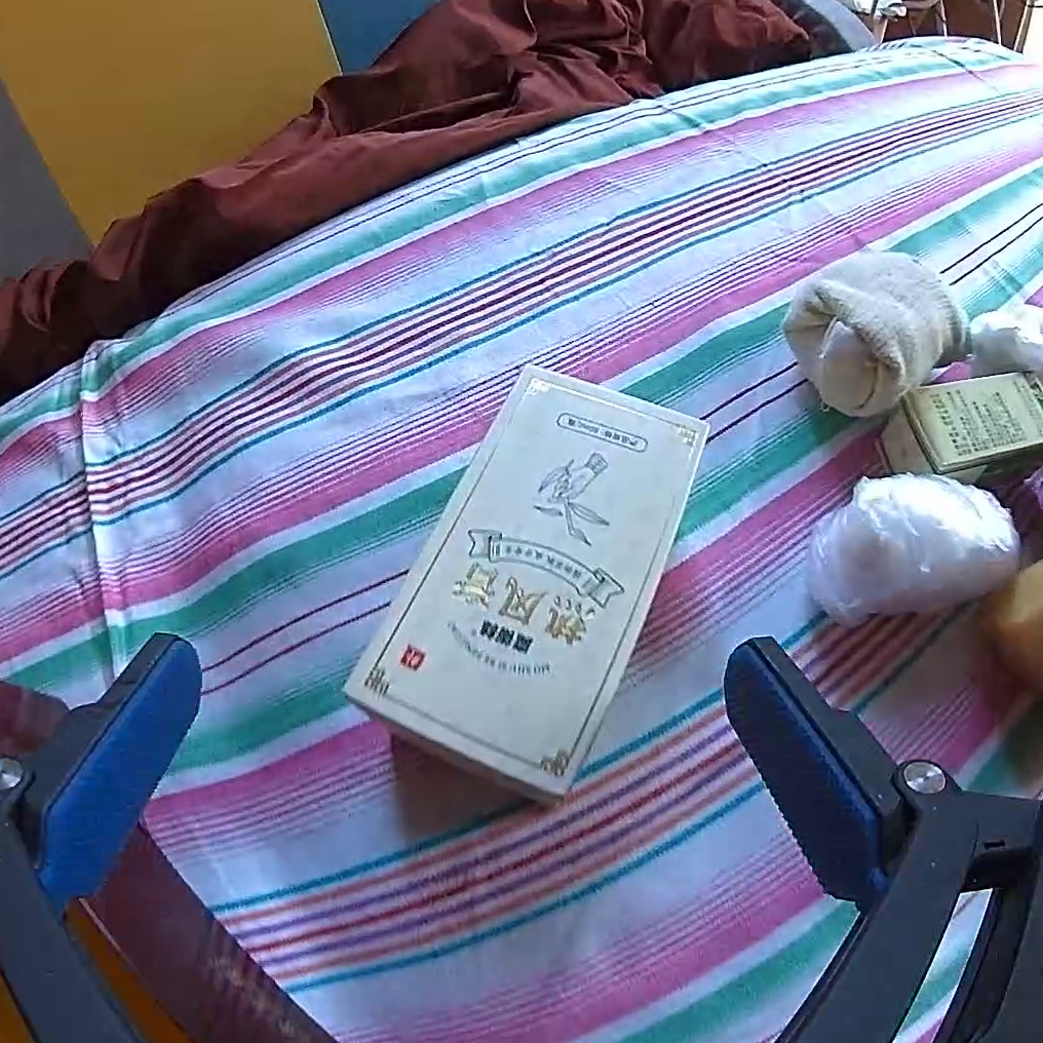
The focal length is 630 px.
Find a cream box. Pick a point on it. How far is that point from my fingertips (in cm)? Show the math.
Where the fingertips would meet: at (459, 617), depth ≈ 13.1 cm
Cream box: at (530, 583), depth ≈ 13.2 cm
Forward = object depth − fingertip depth = 13.2 − 13.1 = 0.1 cm
Right of the fingertips ≈ 1.5 cm
Down from the fingertips ≈ -0.7 cm
Distance = √(forward² + right² + down²) = √(0.1² + 1.5² + (-0.7)²) = 1.7 cm
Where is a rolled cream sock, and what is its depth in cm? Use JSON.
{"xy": [872, 342], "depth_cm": 16.4}
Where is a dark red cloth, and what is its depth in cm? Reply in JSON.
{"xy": [384, 147], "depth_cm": 30.7}
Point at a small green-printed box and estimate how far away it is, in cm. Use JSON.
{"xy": [974, 424], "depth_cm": 15.6}
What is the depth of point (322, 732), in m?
0.170
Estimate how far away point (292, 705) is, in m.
0.176
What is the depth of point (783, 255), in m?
0.243
